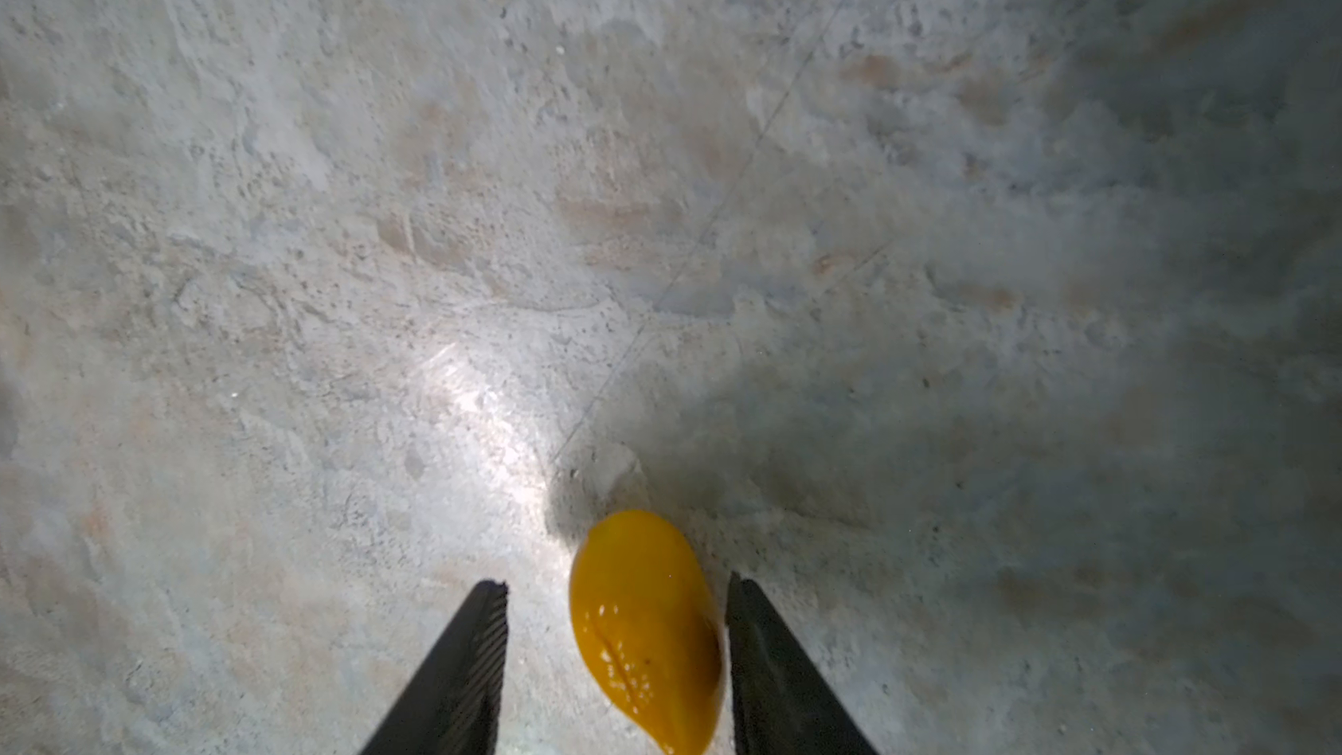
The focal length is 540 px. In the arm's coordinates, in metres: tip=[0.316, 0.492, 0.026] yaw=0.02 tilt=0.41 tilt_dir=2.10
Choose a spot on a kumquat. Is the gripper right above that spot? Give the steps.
Kumquat: at (640, 627)
Where the gripper would land: (605, 610)
Offset right in the image: about 0.007 m
Offset up in the image: about 0.000 m
Image right, in the arm's axes = (cos(yaw), sin(yaw)) = (cos(0.02), sin(0.02)) = (1.000, 0.020)
Image up, in the arm's axes = (-sin(yaw), cos(yaw)) = (-0.020, 1.000)
Move = offset right * image right + offset up * image up = 0.007 * (1.000, 0.020) + 0.000 * (-0.020, 1.000) = (0.007, 0.000) m
Goal = tip + move = (0.316, 0.492) + (0.007, 0.000) = (0.323, 0.492) m
Distance to move = sqrt(0.007^2 + 0.000^2) = 0.007 m
Lined up (within 0.02 m)? 0.007 < 0.02, so yes
